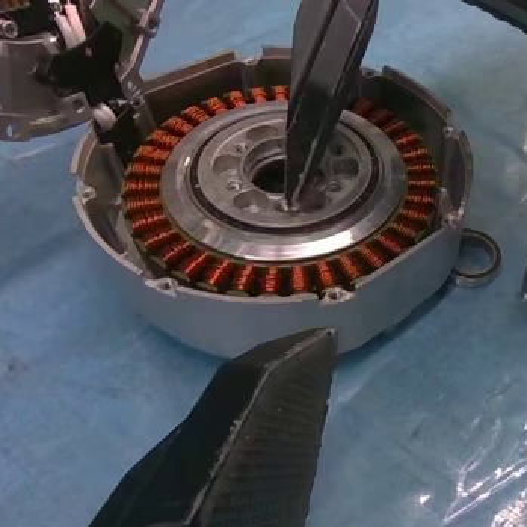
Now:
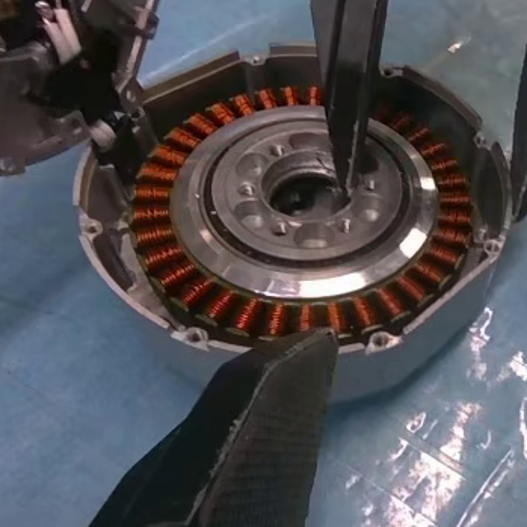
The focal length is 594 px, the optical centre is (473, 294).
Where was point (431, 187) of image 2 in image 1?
moved
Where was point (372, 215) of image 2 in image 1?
moved
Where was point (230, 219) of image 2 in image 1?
moved
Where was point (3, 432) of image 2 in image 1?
out of view
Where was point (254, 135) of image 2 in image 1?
moved
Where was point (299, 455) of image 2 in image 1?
on the gripper
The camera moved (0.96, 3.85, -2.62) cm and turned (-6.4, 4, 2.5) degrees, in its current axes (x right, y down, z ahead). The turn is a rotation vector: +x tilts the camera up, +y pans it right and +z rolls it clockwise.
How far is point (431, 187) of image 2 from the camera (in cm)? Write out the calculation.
Same point in image 1: it moved, so can't triangulate
Depth ≈ 14.5 cm
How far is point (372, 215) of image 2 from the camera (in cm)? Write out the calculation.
Same point in image 1: it moved, so can't triangulate
Depth ≈ 13.7 cm
